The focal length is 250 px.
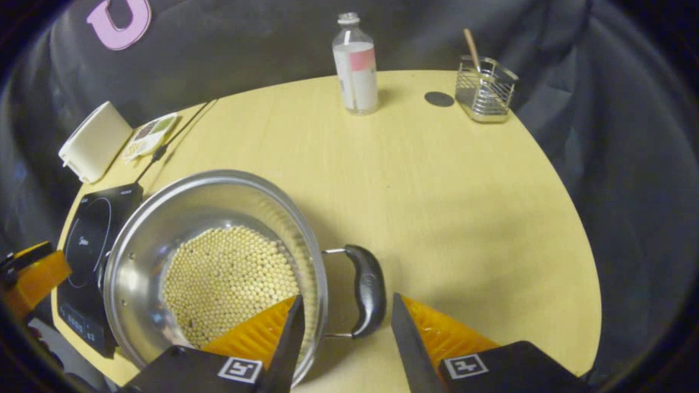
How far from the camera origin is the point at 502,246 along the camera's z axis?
24.3cm

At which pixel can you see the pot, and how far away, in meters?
(192, 214), 0.258 meters

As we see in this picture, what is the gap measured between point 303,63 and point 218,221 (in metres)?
0.427

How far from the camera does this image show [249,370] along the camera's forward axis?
0.191 ft

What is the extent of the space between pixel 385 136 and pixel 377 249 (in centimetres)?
20.1

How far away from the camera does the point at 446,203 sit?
0.941ft

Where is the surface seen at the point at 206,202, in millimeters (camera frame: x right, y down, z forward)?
(-169, 7, 252)

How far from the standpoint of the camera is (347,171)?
331 mm

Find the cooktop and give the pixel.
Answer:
[93,256]

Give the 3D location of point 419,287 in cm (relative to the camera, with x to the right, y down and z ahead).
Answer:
(7.3, 10.7, 23.0)

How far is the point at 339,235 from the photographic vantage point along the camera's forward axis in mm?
275

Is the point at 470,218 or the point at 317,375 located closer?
the point at 317,375

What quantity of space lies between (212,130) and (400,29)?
463 millimetres

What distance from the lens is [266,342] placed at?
3.45 inches

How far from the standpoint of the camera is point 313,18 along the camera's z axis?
1.188 feet

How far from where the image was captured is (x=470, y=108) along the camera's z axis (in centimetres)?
36.3

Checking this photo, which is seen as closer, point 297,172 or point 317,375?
point 317,375

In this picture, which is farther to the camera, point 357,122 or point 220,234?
point 357,122

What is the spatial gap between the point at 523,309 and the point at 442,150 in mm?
269
